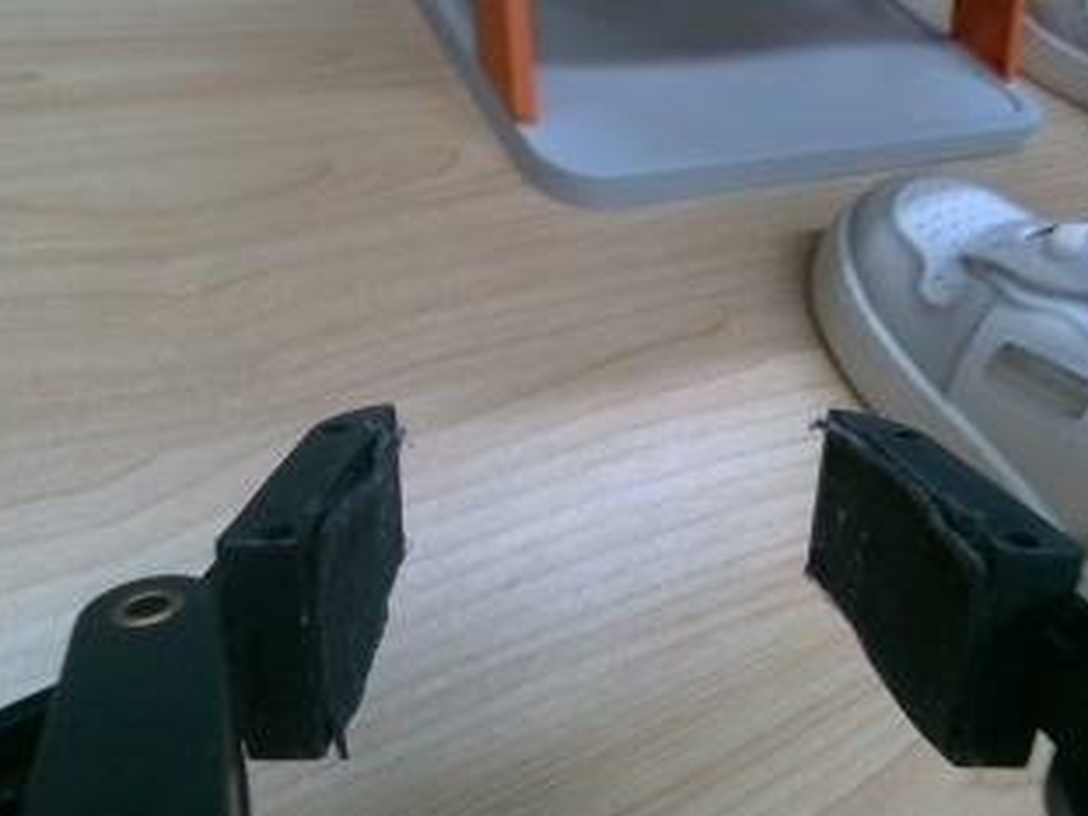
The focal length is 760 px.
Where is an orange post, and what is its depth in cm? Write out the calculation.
Position in the image: (995, 50)
Edges: (956, 40), (1019, 40)
Size in the image = 1019 - 956 = 63 px
True size: about 2.7 cm
Distance = focal length * true size / size in the image = 760 * 2.7 / 63 = 32.6 cm
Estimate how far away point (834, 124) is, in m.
0.291
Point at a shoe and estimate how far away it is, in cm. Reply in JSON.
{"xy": [1061, 341], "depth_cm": 16.9}
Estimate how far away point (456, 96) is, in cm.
27.2
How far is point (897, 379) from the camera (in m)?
0.202
